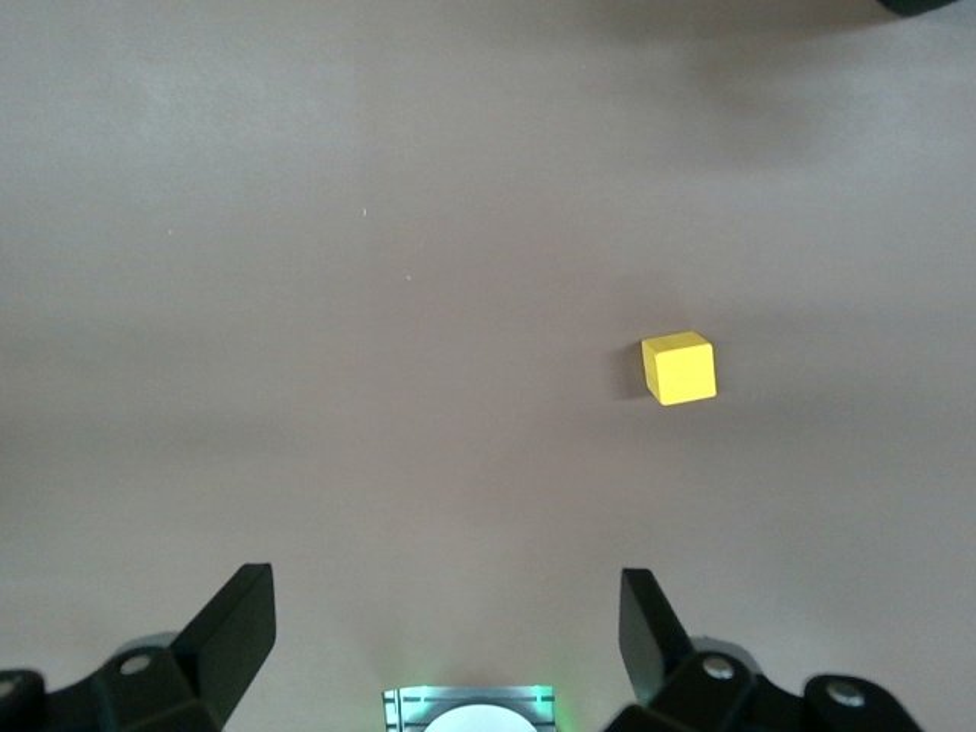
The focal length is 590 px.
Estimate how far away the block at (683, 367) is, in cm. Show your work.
Real size ~ 6.2 cm
Endpoints: (643, 375), (714, 361)
Size in pixels = sqrt((714 - 643)**2 + (375 - 361)**2) = 72 px
Distance from the camera = focal length * real size / size in pixels = 590 * 6.2 / 72 = 50.8 cm
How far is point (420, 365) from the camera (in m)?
0.552
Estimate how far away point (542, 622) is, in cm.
64.1
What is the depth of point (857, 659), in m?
0.656
